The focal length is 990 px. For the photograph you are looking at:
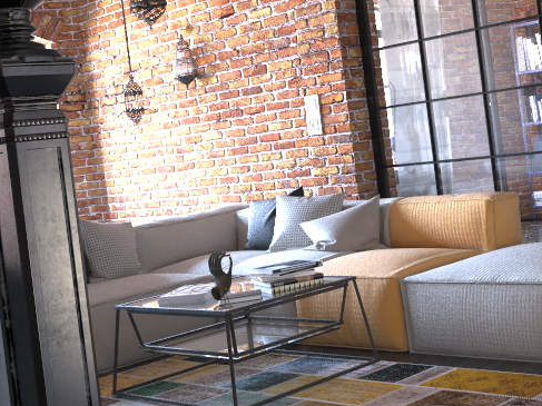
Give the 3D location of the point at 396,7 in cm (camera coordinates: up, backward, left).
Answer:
(122, -604, -78)

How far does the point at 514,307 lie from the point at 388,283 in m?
0.68

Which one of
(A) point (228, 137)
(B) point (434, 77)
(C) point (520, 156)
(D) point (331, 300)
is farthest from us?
(A) point (228, 137)

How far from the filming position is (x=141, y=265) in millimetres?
6103

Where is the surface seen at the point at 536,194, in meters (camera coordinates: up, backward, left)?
(0.05, -5.48, -1.50)

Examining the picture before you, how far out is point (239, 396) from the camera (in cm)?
417

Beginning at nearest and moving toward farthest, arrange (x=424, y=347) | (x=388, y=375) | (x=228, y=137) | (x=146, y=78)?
1. (x=388, y=375)
2. (x=424, y=347)
3. (x=228, y=137)
4. (x=146, y=78)

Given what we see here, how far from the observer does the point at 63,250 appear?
2.22 m

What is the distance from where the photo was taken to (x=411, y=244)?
5448 millimetres

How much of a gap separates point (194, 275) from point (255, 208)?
0.86m

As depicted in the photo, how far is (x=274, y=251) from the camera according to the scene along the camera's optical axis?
5.87 m

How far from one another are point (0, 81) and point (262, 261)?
11.4 feet

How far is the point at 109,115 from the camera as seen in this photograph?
811cm

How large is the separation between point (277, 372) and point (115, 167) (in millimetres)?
3990

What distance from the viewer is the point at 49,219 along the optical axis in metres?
2.19

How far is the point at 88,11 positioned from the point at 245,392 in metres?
4.80

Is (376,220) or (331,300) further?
(376,220)

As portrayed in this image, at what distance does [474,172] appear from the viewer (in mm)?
5775

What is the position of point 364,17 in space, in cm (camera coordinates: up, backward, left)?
(119, -624, -60)

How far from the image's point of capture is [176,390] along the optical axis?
443cm

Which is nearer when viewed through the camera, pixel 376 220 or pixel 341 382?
pixel 341 382

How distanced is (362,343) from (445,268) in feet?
1.85

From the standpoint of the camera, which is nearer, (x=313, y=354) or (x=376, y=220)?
(x=313, y=354)
